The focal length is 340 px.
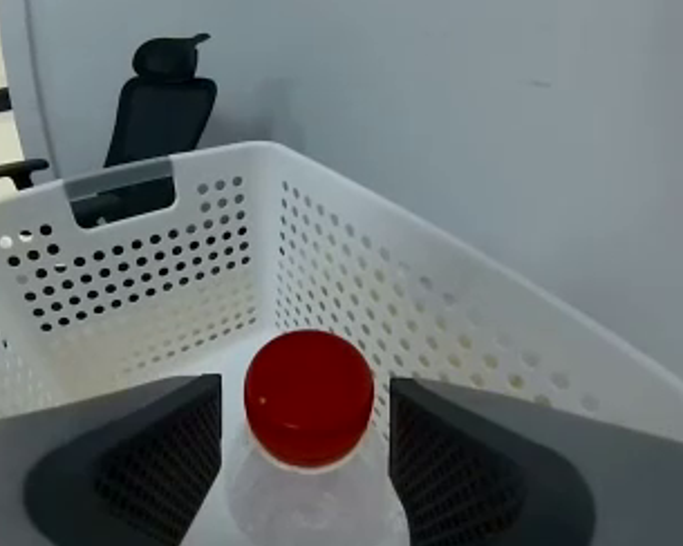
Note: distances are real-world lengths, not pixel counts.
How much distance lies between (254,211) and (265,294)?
3.92 inches

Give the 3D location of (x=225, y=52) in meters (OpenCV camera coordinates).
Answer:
(-0.513, -0.972, 1.249)

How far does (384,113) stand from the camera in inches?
32.60

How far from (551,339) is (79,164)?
1.65m

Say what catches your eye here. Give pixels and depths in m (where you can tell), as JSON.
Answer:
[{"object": "clear bottle", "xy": [301, 520]}, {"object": "white perforated basket", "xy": [151, 274], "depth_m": 0.266}]

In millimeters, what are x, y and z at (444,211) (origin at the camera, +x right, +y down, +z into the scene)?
(248, -142, 791)

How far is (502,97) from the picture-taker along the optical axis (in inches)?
22.54

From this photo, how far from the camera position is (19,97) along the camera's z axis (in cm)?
85.8

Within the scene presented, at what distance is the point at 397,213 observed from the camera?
7.91 inches

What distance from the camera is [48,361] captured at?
23.1 centimetres

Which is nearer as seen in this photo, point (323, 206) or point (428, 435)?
point (428, 435)

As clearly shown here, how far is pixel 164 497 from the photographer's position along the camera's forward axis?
70 mm

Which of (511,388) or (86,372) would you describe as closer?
(511,388)

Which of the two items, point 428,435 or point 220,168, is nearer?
point 428,435

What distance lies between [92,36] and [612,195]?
1.68 m

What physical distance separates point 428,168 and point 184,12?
1.22 m

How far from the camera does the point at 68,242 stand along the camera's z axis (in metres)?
0.21

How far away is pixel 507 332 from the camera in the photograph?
0.551 feet
